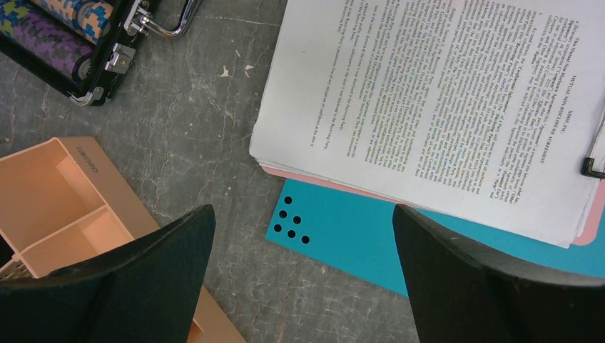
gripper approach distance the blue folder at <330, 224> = 7.1 cm
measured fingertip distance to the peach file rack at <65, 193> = 32.7 cm
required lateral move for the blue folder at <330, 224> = Right
